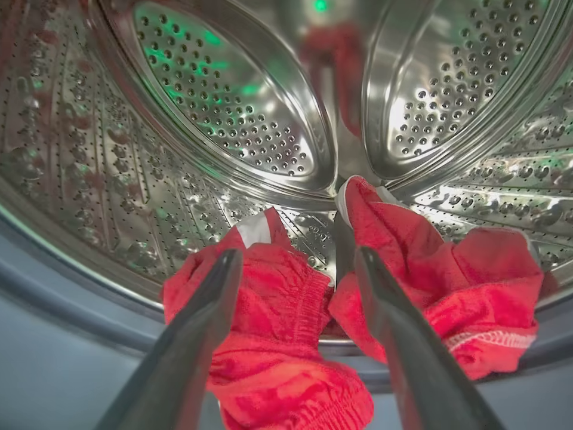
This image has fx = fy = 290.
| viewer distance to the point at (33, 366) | 131 mm |
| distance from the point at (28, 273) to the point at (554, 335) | 247 mm |
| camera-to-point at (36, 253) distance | 161 mm |
